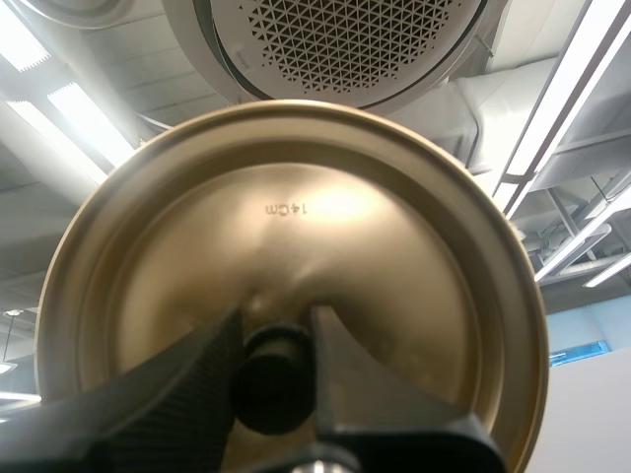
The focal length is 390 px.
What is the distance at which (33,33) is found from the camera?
1209mm

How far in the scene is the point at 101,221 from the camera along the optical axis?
132 mm

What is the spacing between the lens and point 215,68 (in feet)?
3.080

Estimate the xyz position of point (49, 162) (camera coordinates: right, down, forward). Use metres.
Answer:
(-1.378, -0.371, 1.917)

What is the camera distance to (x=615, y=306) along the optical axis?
16.188ft

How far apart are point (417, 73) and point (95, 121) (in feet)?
4.140

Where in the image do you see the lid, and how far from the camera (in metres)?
(296, 227), 0.137 metres

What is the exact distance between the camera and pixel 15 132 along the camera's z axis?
1.737 metres

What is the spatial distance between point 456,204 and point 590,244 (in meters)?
4.811

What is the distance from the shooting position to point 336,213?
0.449ft

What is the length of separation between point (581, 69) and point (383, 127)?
167.4 centimetres

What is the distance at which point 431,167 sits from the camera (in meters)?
0.130

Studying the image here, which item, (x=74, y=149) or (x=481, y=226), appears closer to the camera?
(x=481, y=226)

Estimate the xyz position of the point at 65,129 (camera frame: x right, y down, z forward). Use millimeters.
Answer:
(-1007, -415, 1488)

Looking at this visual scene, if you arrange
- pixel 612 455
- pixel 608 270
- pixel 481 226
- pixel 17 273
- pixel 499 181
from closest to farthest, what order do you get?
pixel 481 226
pixel 612 455
pixel 499 181
pixel 17 273
pixel 608 270

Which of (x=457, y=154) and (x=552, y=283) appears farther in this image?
(x=552, y=283)

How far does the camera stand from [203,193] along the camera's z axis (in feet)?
0.454

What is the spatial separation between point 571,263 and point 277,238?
5353 mm
